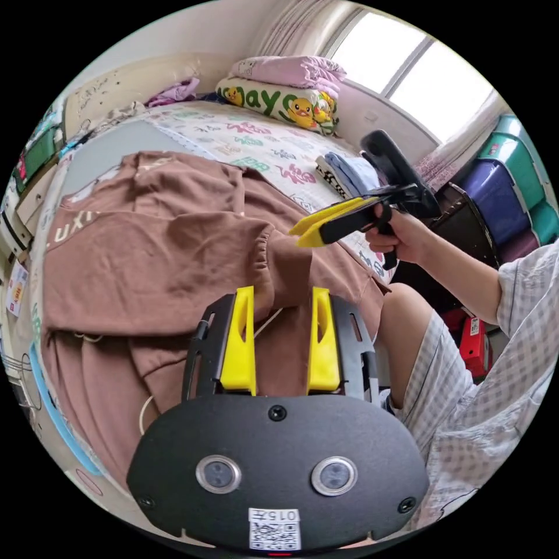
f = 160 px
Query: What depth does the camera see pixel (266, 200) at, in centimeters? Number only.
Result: 30
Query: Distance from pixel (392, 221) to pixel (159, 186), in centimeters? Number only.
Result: 39
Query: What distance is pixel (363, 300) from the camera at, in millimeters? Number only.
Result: 275
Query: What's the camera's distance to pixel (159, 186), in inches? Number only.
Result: 9
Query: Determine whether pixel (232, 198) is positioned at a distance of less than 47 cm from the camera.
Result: Yep
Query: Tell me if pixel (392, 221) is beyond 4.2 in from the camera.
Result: Yep
